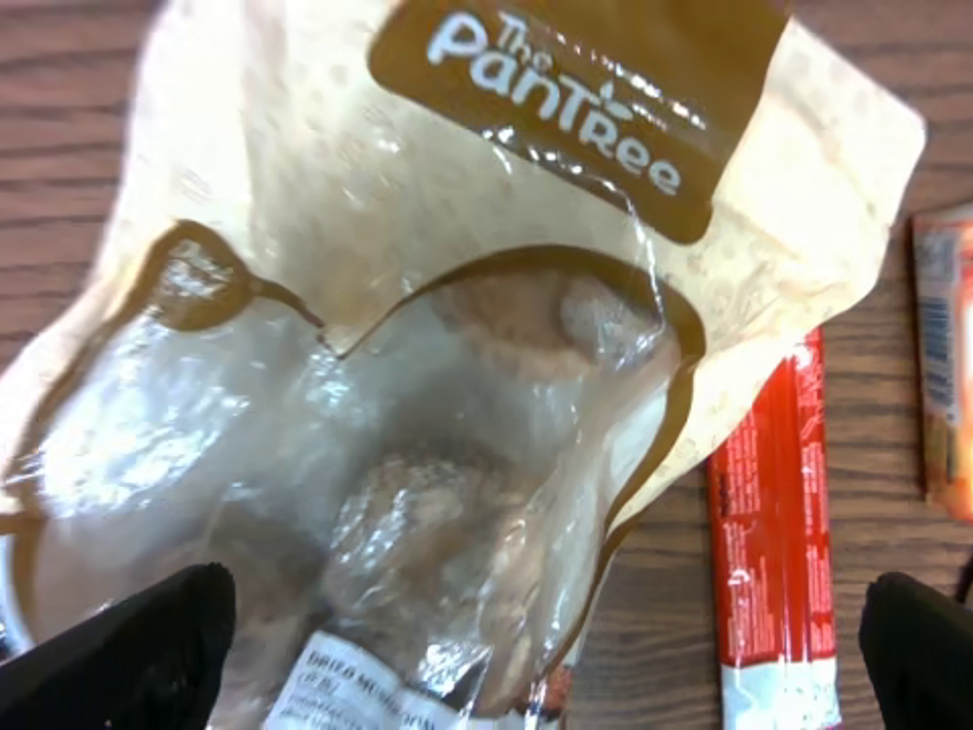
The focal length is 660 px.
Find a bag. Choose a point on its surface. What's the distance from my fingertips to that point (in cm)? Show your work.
Where the fingertips would meet: at (550, 603), depth ≈ 9.5 cm
Bag: at (497, 222), depth ≈ 12.4 cm
Ahead = object depth - fingertip depth = 12.4 - 9.5 = 2.9 cm
Right of the fingertips ≈ -1.0 cm
Down from the fingertips ≈ -6.1 cm
Straight-line distance = sqrt(ahead^2 + right^2 + down^2) = sqrt(2.9^2 + (-1.0)^2 + (-6.1)^2) = 6.8 cm
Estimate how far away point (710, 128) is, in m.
0.131
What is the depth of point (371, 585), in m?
0.139
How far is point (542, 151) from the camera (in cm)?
12.2
